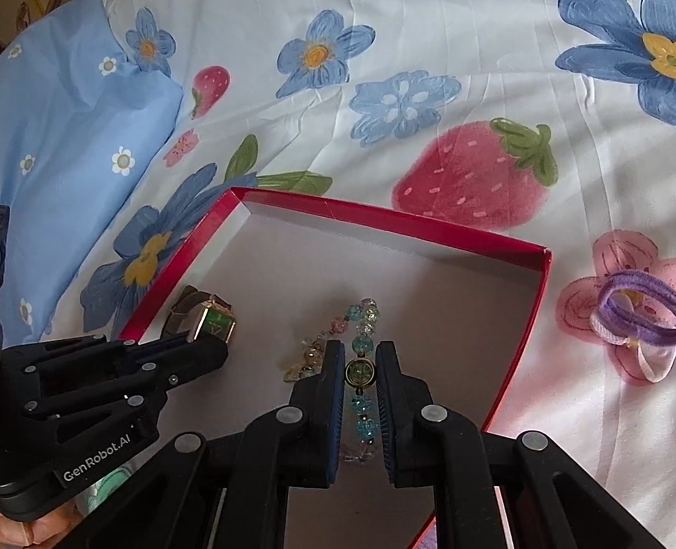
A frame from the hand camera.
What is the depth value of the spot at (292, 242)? 8.1 in
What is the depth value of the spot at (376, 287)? 6.4 in
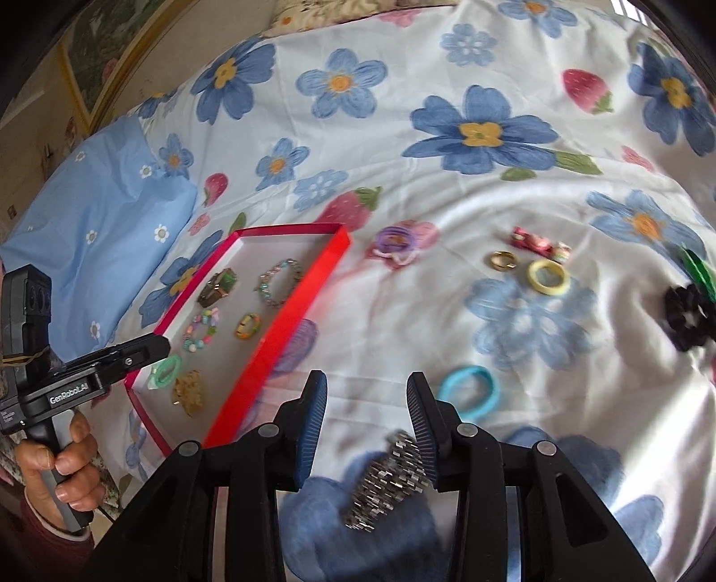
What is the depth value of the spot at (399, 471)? 5.5 in
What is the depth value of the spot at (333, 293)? 10.6 in
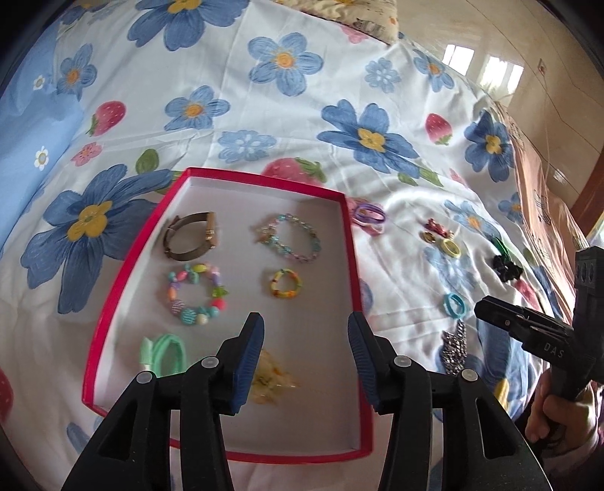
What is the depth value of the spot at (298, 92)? 17.4 in
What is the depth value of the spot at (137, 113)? 13.6 in
